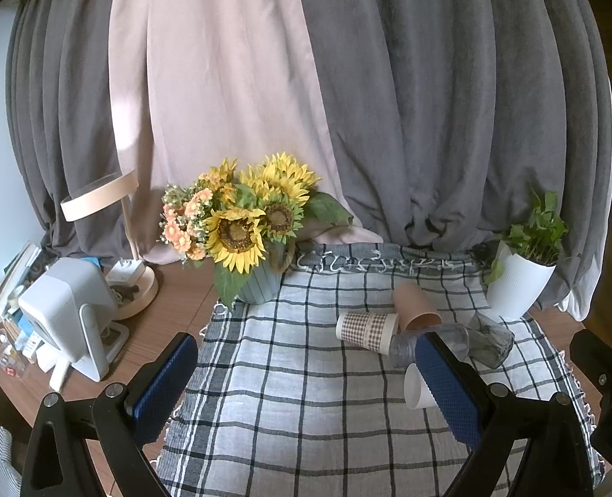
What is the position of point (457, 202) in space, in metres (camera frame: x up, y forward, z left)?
(0.098, 0.482, -0.312)

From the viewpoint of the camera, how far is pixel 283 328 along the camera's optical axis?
1.490 feet

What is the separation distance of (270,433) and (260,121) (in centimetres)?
55.0

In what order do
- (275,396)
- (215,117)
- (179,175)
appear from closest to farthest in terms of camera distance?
(275,396) → (215,117) → (179,175)

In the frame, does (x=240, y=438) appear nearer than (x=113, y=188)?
Yes

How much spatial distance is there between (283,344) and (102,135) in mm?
765

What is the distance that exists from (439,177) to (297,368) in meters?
0.459

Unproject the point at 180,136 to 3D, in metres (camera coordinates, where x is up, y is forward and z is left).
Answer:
(0.272, 0.551, 0.301)

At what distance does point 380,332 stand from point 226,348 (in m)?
0.253

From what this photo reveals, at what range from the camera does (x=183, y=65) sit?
1.447 ft

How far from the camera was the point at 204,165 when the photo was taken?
579 mm

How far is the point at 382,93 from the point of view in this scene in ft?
1.311

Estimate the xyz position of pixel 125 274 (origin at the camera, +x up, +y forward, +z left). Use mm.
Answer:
(-64, 582, 472)

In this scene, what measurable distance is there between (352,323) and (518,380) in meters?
0.327

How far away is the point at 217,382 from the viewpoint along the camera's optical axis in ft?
1.164

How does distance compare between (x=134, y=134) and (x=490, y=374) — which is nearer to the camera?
(x=490, y=374)

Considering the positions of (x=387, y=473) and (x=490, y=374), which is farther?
(x=490, y=374)

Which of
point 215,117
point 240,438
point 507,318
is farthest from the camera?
point 215,117

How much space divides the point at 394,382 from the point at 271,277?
27.6cm

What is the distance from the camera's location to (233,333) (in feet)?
1.460

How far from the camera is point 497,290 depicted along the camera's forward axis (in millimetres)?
422

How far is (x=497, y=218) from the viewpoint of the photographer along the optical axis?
46.1 centimetres

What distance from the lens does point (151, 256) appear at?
667 millimetres
